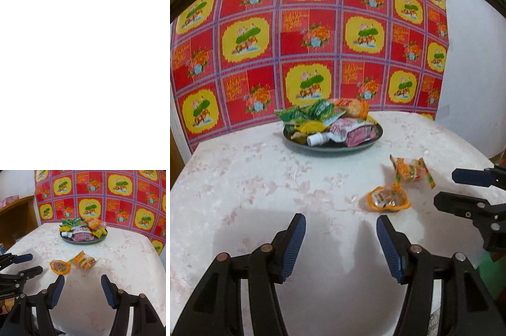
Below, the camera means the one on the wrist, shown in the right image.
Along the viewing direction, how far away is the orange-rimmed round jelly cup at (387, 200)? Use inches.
The estimated depth of the orange-rimmed round jelly cup at (387, 200) from the camera is 5.6 in.
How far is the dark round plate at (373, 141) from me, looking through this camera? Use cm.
Looking through the camera, the dark round plate at (373, 141) is about 22.9 cm away.
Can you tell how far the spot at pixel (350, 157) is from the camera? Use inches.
Seen from the camera, the spot at pixel (350, 157) lies at a depth of 8.9 in.
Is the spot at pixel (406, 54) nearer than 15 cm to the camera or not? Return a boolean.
False
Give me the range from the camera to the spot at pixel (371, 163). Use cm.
The estimated depth of the spot at pixel (371, 163) from the camera is 21.7 cm.
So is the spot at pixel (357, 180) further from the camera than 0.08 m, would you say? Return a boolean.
True
